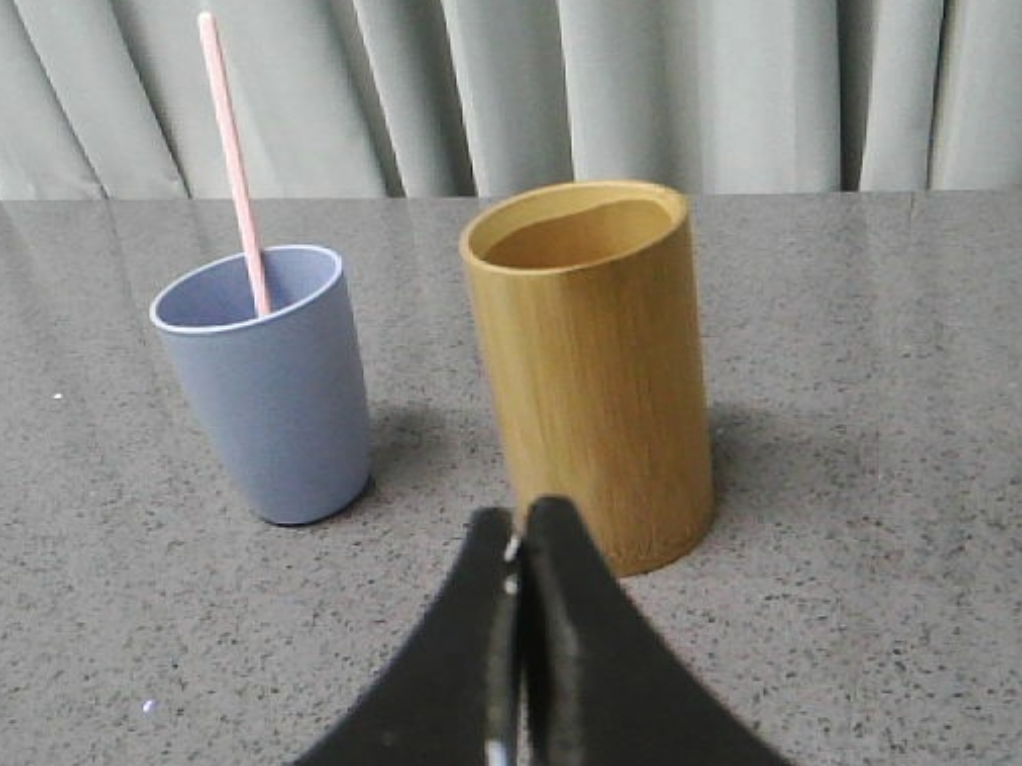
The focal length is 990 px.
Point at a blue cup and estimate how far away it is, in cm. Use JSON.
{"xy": [273, 385], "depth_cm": 38.6}
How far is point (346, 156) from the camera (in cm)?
80.2
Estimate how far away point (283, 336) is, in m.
0.378
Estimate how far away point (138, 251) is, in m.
0.779
